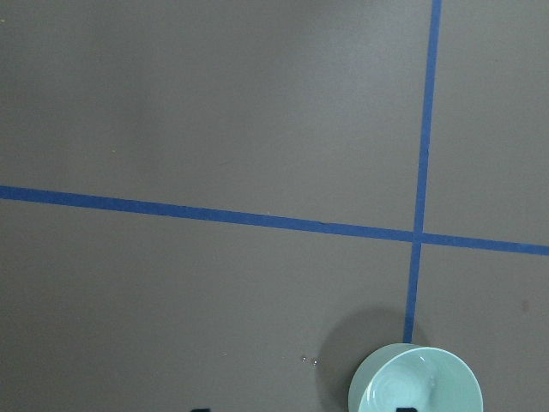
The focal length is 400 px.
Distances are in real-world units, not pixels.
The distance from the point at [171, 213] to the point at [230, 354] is 133 mm.
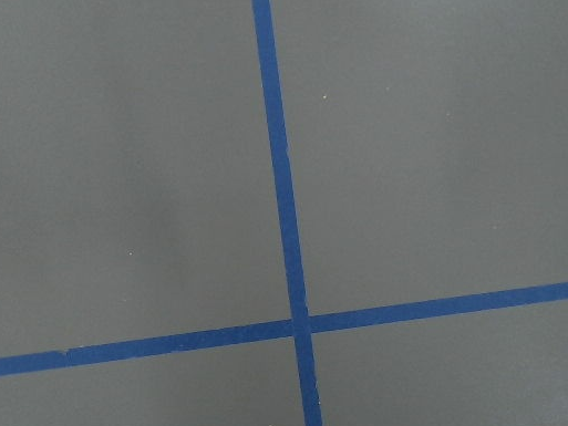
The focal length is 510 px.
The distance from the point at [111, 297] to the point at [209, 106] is 123 mm.
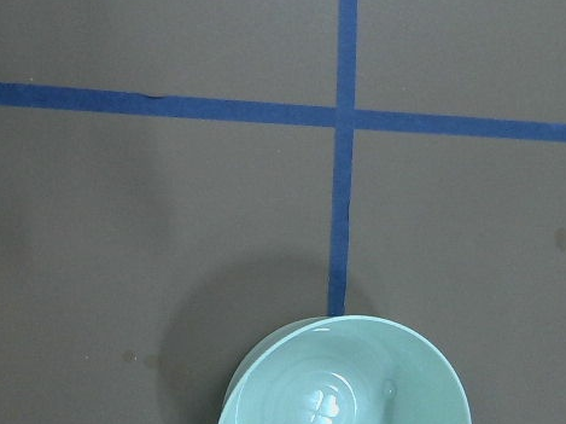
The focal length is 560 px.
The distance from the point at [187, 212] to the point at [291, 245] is 54 mm.
